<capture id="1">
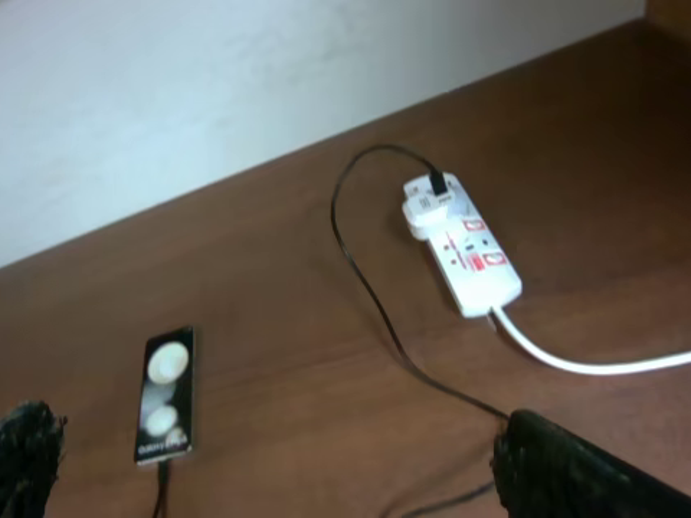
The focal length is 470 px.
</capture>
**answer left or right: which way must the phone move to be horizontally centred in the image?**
right

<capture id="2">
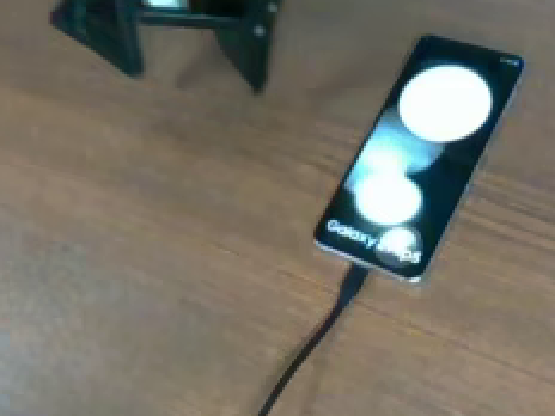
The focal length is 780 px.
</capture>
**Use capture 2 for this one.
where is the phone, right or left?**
right

